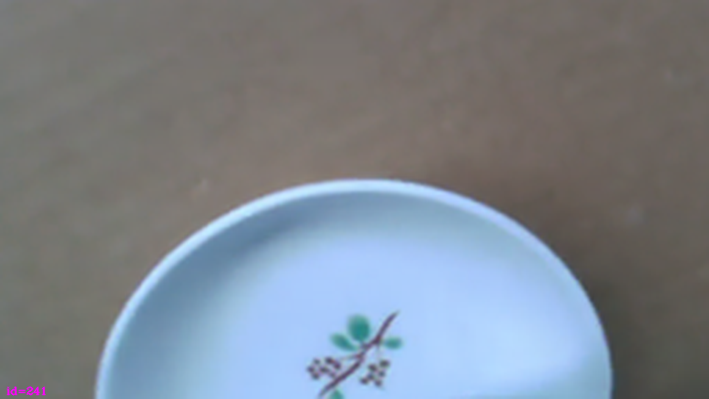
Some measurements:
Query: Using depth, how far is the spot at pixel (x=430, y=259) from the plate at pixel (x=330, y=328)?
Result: 0.026 meters.
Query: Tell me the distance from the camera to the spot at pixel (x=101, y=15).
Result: 0.236 meters.
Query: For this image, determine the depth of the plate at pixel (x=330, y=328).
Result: 0.259 meters.
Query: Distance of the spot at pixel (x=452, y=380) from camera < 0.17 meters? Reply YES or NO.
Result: NO.
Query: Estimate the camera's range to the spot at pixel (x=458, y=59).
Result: 0.240 meters.
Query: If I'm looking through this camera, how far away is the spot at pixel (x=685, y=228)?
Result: 0.260 meters.
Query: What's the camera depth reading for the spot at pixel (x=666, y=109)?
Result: 0.246 meters.
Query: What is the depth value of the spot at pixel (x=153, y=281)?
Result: 0.242 meters.
